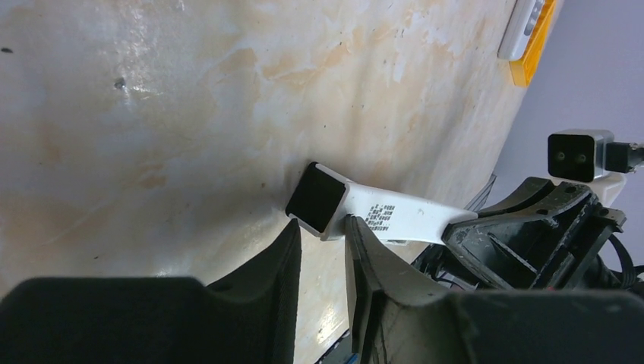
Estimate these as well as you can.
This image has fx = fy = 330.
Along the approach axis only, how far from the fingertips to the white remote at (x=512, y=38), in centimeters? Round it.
24
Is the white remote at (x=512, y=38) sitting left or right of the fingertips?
right
